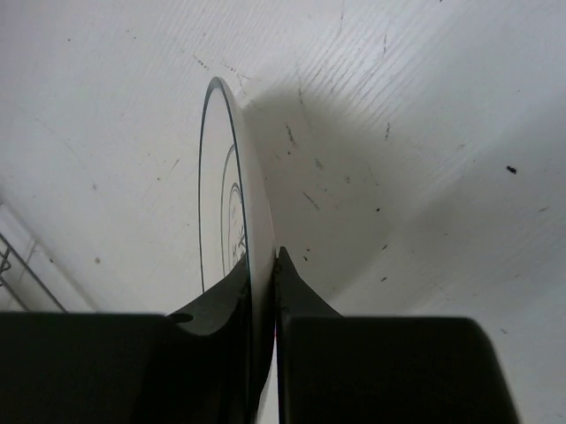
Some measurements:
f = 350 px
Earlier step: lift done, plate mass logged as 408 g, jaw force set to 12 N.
**Question:** Taking depth into account, what's the distance between the plate at (223, 202) and the spot at (126, 12)?
**Answer:** 152 mm

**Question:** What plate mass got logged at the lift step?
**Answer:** 408 g

**Question:** What's the camera depth reading for the plate at (223, 202)?
**Answer:** 242 mm

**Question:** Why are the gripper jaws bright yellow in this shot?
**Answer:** They aren't, they're black.

**Question:** the depth at the spot at (126, 12)?
**Answer:** 243 mm

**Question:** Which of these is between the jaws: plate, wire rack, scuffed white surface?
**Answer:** Plate

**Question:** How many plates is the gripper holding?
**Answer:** One.

